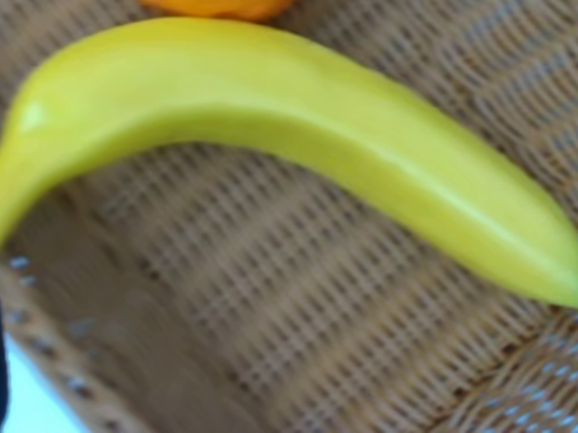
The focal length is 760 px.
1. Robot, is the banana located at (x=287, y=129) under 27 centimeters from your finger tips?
Yes.
